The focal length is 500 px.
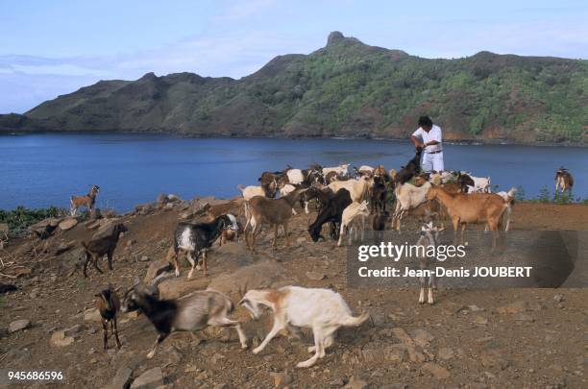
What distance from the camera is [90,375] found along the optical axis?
6.40 meters

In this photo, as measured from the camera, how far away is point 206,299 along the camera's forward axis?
642cm

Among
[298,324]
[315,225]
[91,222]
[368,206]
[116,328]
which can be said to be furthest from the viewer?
[91,222]

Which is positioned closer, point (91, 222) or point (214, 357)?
point (214, 357)

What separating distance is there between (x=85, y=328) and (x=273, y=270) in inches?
121

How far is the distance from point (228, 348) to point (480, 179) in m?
12.0

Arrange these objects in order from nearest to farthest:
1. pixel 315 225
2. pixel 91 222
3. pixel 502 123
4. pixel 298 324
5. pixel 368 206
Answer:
1. pixel 298 324
2. pixel 315 225
3. pixel 368 206
4. pixel 91 222
5. pixel 502 123

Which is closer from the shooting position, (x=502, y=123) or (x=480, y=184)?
(x=480, y=184)

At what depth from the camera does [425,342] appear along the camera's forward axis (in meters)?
6.13

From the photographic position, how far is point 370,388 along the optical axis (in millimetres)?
5293

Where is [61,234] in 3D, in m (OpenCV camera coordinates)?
(-7.91, 1.37, 17.12)

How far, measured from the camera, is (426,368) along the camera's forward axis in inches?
221

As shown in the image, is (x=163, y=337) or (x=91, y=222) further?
(x=91, y=222)

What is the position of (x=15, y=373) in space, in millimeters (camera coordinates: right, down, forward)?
(-3739, 2402, 6781)

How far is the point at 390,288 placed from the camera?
26.7 ft

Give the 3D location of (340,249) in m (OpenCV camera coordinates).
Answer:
(0.94, 1.10, 10.14)

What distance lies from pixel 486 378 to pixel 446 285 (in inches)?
113

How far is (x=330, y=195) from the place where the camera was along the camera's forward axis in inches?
448

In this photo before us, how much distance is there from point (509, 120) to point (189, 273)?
219 feet

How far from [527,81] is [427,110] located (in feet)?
48.9

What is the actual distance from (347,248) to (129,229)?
8135 millimetres

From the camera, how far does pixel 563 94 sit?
222 ft

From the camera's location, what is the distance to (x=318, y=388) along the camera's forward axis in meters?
5.39
